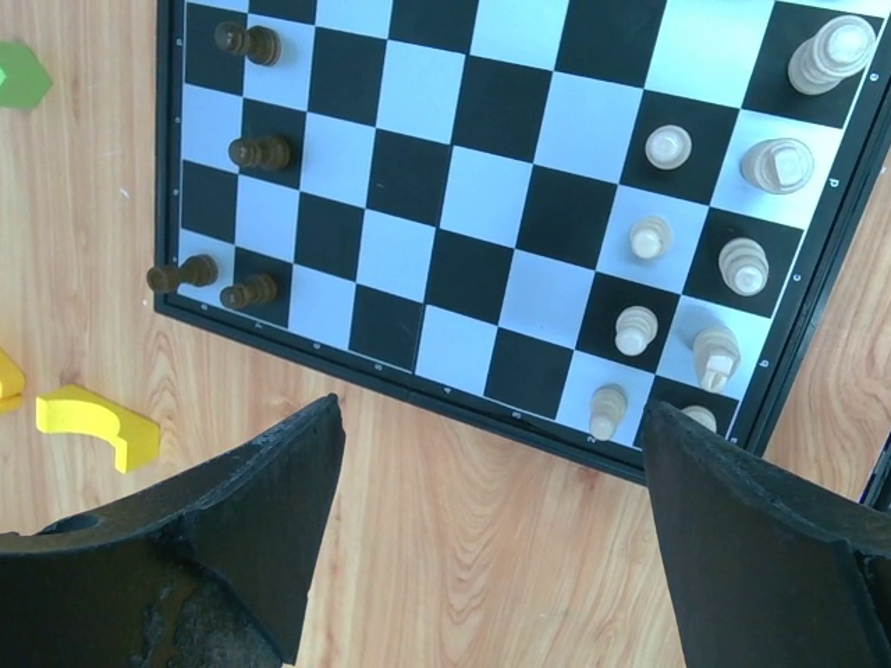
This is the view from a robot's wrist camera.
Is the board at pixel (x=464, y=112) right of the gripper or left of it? left
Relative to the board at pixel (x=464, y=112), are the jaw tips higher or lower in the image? lower
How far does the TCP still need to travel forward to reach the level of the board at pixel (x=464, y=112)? roughly 14.7 cm
